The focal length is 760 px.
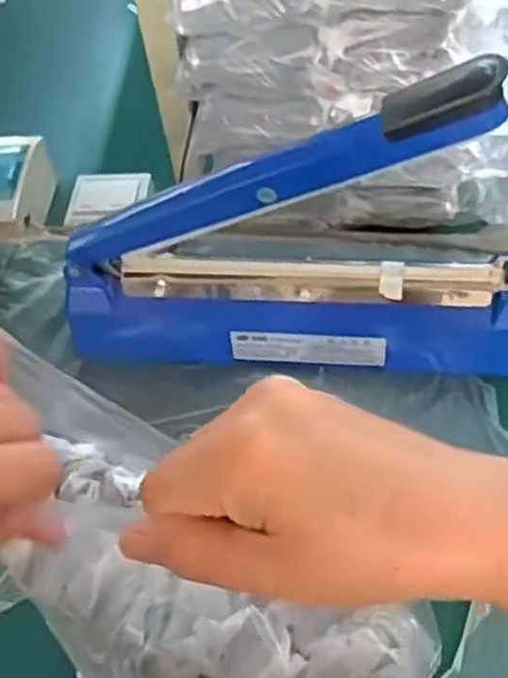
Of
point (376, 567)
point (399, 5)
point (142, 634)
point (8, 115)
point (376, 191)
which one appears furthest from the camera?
point (8, 115)

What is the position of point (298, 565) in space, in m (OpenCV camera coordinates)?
(0.014, 0.069, 0.228)

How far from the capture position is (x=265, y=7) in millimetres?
656

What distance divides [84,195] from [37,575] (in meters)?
0.614

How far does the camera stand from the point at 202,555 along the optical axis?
0.239 metres

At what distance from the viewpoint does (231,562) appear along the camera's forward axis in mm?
237

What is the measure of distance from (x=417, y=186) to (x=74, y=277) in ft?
1.176

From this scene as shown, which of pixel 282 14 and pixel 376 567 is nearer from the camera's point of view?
pixel 376 567

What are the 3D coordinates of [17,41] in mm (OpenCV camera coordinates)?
(-374, -473, 1237)

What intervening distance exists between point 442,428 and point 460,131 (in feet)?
0.821

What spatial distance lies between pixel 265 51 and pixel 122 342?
0.294 metres

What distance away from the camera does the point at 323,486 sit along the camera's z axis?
22.0cm

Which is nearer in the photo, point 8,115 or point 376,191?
point 376,191

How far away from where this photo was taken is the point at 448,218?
785mm

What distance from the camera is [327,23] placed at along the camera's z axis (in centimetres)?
66.5

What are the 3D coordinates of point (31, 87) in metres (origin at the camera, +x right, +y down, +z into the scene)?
(-0.338, -0.384, 1.188)

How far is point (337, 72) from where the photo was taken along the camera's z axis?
26.30 inches

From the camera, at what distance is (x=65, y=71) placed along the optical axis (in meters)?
1.214

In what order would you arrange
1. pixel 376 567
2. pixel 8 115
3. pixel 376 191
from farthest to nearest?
pixel 8 115, pixel 376 191, pixel 376 567

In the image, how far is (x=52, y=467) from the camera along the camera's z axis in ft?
0.932

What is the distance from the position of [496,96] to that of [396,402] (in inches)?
10.59

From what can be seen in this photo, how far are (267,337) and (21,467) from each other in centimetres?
38.1

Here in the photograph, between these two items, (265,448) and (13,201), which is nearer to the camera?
(265,448)
